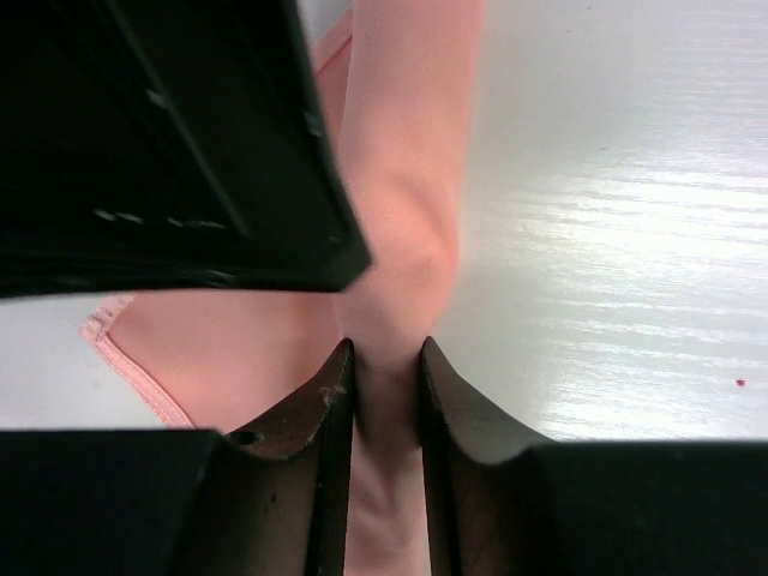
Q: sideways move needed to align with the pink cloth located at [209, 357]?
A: Left: 6.5 cm.
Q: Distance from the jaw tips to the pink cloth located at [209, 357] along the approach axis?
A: 1.0 cm.
